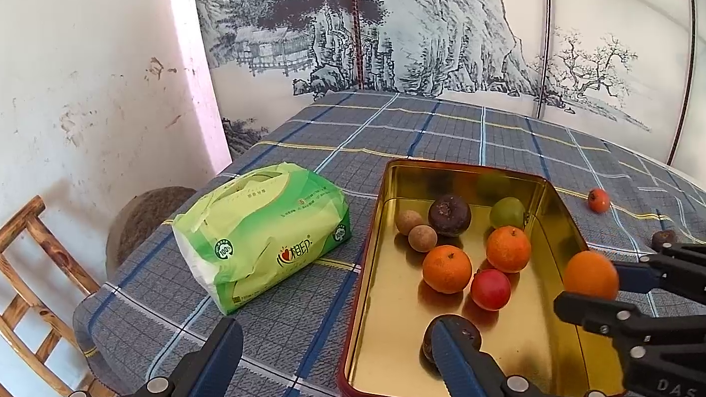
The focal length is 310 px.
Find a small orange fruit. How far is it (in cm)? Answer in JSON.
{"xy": [446, 265], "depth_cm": 21.3}
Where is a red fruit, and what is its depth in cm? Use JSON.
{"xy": [490, 288], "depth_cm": 19.8}
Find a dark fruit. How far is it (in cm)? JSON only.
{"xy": [449, 213], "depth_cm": 26.5}
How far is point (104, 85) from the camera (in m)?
0.570
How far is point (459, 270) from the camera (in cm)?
21.1
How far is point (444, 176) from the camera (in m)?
0.296
